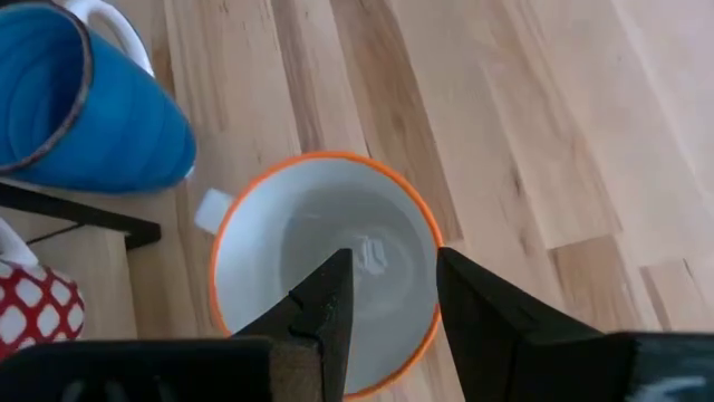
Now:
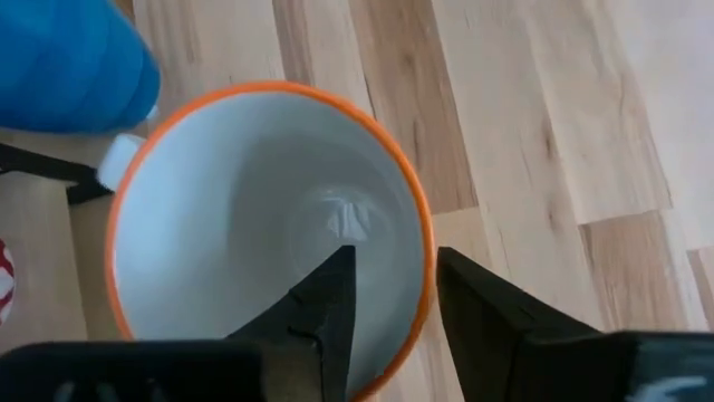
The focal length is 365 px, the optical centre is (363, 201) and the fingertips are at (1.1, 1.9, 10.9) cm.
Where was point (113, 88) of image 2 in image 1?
[165, 157]
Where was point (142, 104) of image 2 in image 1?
[184, 166]
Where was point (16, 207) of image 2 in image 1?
[86, 253]
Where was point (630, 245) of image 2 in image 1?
[592, 264]
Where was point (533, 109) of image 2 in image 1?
[503, 159]
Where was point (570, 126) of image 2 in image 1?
[534, 171]
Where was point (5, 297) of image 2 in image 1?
[77, 330]
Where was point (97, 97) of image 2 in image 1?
[154, 165]
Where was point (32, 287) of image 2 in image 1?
[98, 320]
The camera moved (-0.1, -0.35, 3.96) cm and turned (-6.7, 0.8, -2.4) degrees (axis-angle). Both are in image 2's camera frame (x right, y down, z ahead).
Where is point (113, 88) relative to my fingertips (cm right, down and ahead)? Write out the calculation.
Match in image 1: (165, 157)
Lens distortion: small
Without the rotation = (165, 157) rotated by (6.7, -0.8, 2.4) degrees = (157, 104)
Parallax in x = 157 - 113 = 44 px
Pixels from centre = 157 - 363 = -206 px
Depth = (focal length * move right - pixels from centre * move ahead) / parallax = (365 * (-0.1) - (-206) * 3.96) / 44 = (-36.5 - (-815.76)) / 44 = 779.26 / 44 = 17.7 cm
Right of the camera: about -12.3 cm
Down from the camera: about -5.6 cm
Offset = (right, down, depth) - fingertips = (-12.3, -5.6, 17.7) - (1.1, 1.9, 10.9) = (-13.4, -7.5, 6.8) cm
Between the fingers? no
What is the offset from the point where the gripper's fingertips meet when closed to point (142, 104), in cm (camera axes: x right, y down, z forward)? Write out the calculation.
Match in image 1: (184, 166)
Lens distortion: small
Without the rotation = (184, 166) rotated by (6.7, -0.8, 2.4) degrees = (177, 114)
Parallax in x = 177 - 142 = 35 px
Pixels from centre = 177 - 363 = -186 px
Depth = (focal length * move right - pixels from centre * move ahead) / parallax = (365 * (-0.1) - (-186) * 3.96) / 35 = (-36.5 - (-736.56)) / 35 = 700.06 / 35 = 20.0 cm
Right of the camera: about -12.3 cm
Down from the camera: about -5.4 cm
Offset = (right, down, depth) - fingertips = (-12.3, -5.4, 20.0) - (1.1, 1.9, 10.9) = (-13.4, -7.3, 9.1) cm
Between the fingers? no
